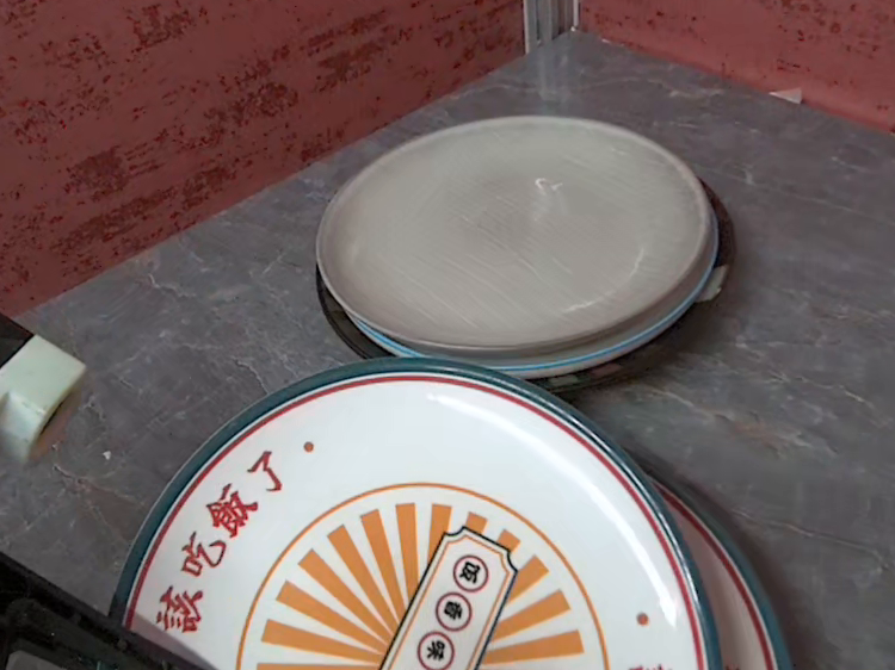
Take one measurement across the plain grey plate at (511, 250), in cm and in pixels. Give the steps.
Physical size ≈ 20.6 cm
Edges: (316, 249), (721, 249)
Size in the image = 721 - 316 = 405 px
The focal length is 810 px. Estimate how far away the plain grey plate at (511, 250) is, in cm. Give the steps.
Distance from the camera = focal length · physical size / size in the image = 810 · 20.6 / 405 = 41.2 cm
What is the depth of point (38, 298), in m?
0.581
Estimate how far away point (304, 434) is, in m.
0.294
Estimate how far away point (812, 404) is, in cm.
36.4
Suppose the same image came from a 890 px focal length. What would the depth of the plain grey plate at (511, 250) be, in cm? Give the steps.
Distance from the camera = focal length · physical size / size in the image = 890 · 20.6 / 405 = 45.3 cm
